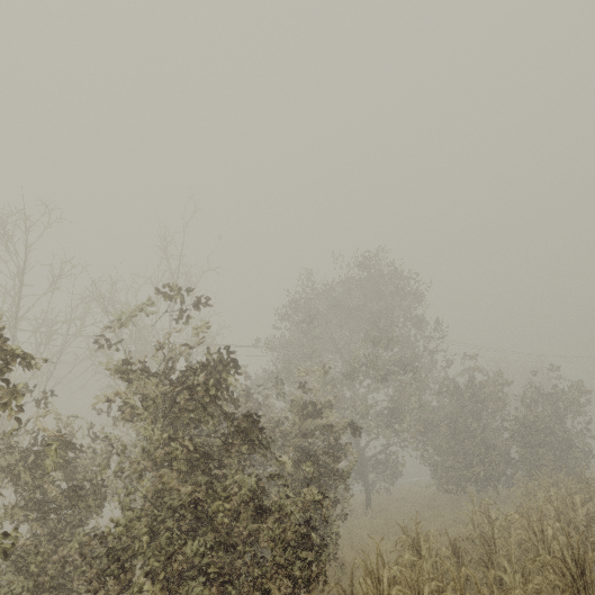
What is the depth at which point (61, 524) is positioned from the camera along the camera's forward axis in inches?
318

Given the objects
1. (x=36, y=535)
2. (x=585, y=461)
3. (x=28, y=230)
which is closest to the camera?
(x=36, y=535)

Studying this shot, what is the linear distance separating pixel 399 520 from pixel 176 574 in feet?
39.0

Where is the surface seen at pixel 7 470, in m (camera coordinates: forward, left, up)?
(6.64, 5.22, -3.16)

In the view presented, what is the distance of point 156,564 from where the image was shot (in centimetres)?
580

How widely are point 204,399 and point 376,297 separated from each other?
1564cm

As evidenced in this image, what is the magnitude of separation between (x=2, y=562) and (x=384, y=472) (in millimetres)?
18741

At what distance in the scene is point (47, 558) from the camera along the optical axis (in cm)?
721

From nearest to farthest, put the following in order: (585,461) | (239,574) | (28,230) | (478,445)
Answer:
(239,574), (28,230), (478,445), (585,461)

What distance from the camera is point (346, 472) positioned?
32.2 ft

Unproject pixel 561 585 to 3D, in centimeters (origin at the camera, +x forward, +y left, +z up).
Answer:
(511, -389, -425)

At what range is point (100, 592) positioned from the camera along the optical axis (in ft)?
19.2

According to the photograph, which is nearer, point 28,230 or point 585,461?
point 28,230

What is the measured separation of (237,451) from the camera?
23.3 ft

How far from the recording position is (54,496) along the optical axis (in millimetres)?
6791

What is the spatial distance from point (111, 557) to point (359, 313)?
15926 mm

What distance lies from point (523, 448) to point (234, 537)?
17780mm

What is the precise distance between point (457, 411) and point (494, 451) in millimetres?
2447

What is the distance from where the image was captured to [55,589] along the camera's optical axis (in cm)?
696

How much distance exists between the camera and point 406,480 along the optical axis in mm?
34789

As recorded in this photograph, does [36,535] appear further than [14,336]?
No

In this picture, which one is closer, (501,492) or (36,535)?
(36,535)

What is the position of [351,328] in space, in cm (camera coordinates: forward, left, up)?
(2141, -329, -198)
